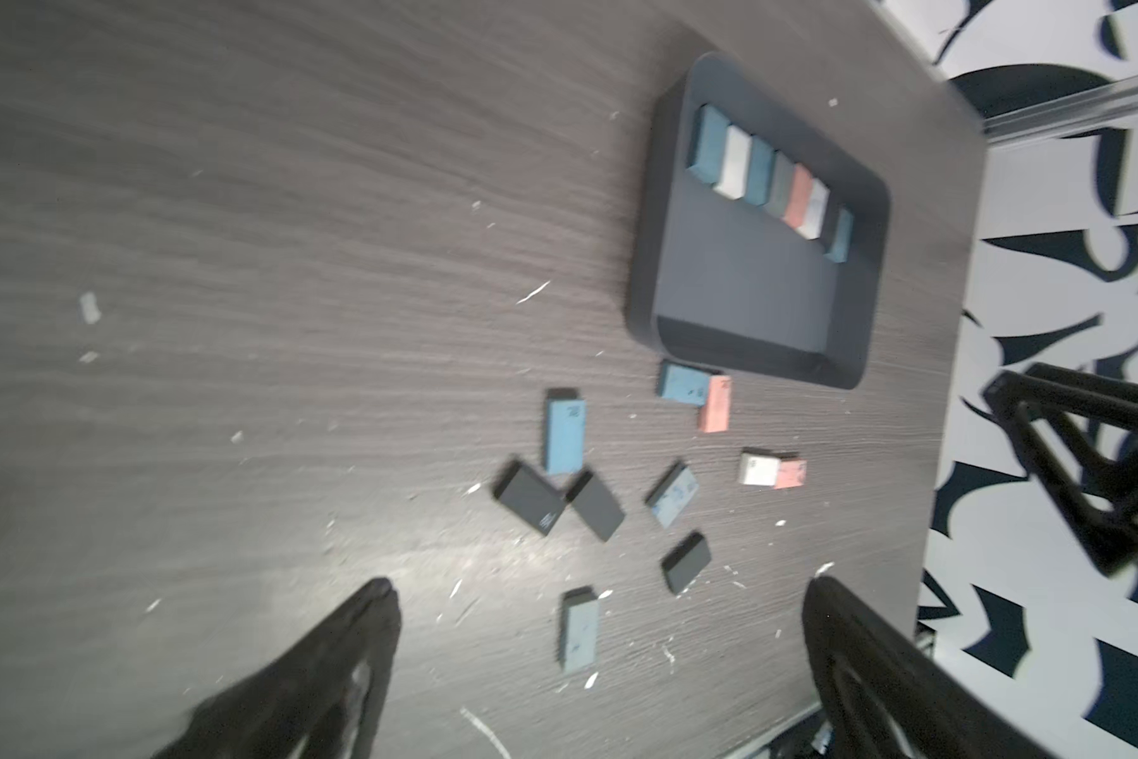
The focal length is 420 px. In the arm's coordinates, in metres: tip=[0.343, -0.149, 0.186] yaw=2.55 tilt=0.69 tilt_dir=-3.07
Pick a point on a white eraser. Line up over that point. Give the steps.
White eraser: at (731, 185)
Spot straight below the gripper: (427, 443)
Offset right in the picture ~ 0.226 m
Offset up in the picture ~ 0.165 m
Picture right, in the arm's axes = (cos(yaw), sin(yaw)) = (cos(2.55), sin(2.55)) = (-0.830, 0.558)
Picture up, in the arm's axes = (-sin(yaw), cos(yaw)) = (-0.558, -0.830)
Move = offset right * picture right + offset up * picture up = 0.226 * (-0.830, 0.558) + 0.165 * (-0.558, -0.830) = (-0.280, -0.011) m
Goal = tip + move = (0.343, -0.149) + (-0.280, -0.011) = (0.063, -0.160) m
Distance to move = sqrt((-0.280)**2 + (-0.011)**2) = 0.280 m
Lined up before moving (within 0.02 m)? 0.280 >= 0.02, so no
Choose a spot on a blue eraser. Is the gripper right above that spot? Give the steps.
Blue eraser: at (567, 412)
Spot straight below the gripper: (427, 443)
Offset right in the picture ~ 0.085 m
Offset up in the picture ~ 0.010 m
Picture right, in the arm's axes = (cos(yaw), sin(yaw)) = (cos(2.55), sin(2.55)) = (-0.830, 0.558)
Picture up, in the arm's axes = (-sin(yaw), cos(yaw)) = (-0.558, -0.830)
Move = offset right * picture right + offset up * picture up = 0.085 * (-0.830, 0.558) + 0.010 * (-0.558, -0.830) = (-0.076, 0.039) m
Goal = tip + move = (0.343, -0.149) + (-0.076, 0.039) = (0.267, -0.110) m
Distance to move = sqrt((-0.076)**2 + 0.039**2) = 0.085 m
Lined up (within 0.02 m)? 0.085 >= 0.02, so no
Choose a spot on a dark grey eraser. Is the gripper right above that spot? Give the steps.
Dark grey eraser: at (690, 557)
Spot straight below the gripper: (427, 443)
Offset right in the picture ~ 0.201 m
Offset up in the picture ~ -0.115 m
Picture right, in the arm's axes = (cos(yaw), sin(yaw)) = (cos(2.55), sin(2.55)) = (-0.830, 0.558)
Picture up, in the arm's axes = (-sin(yaw), cos(yaw)) = (-0.558, -0.830)
Move = offset right * picture right + offset up * picture up = 0.201 * (-0.830, 0.558) + (-0.115) * (-0.558, -0.830) = (-0.103, 0.208) m
Goal = tip + move = (0.343, -0.149) + (-0.103, 0.208) = (0.240, 0.059) m
Distance to move = sqrt((-0.103)**2 + 0.208**2) = 0.232 m
Lined up (within 0.02 m)? 0.232 >= 0.02, so no
